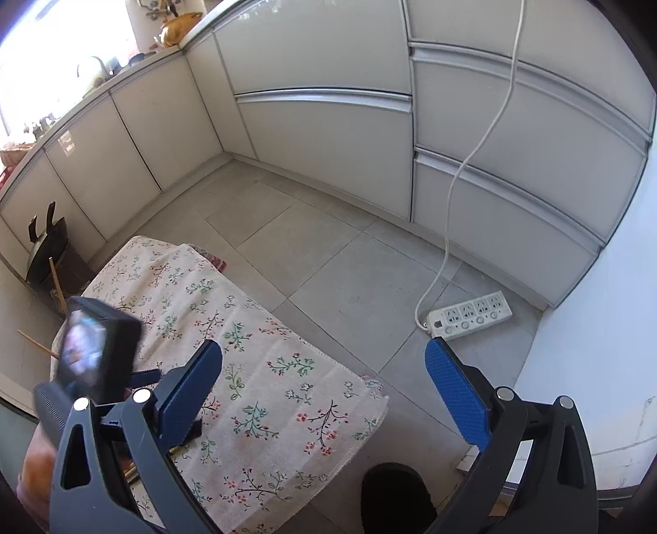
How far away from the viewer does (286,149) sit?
789mm

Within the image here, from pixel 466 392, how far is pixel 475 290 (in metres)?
0.581

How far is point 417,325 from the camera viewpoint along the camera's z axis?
21.03 inches

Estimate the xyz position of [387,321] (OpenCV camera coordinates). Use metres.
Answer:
(0.145, 0.113, 0.558)

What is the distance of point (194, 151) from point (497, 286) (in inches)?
55.45

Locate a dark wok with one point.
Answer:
(45, 247)

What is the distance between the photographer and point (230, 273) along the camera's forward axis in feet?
2.439

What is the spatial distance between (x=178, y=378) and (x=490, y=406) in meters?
0.105

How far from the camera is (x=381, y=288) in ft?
2.010

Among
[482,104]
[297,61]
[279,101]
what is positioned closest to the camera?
[482,104]

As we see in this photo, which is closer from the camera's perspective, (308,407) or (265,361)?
(308,407)

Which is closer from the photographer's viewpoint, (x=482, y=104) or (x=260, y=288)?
(x=482, y=104)

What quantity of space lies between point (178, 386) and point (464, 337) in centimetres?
56.3

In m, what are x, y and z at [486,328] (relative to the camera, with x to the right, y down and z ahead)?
(0.373, 0.131, 0.484)

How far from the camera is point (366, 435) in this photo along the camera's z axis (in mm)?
210

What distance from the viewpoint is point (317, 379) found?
0.252m

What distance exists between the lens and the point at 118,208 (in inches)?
36.01

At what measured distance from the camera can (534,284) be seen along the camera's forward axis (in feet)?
1.329

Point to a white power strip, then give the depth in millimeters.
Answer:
(468, 316), 485 millimeters
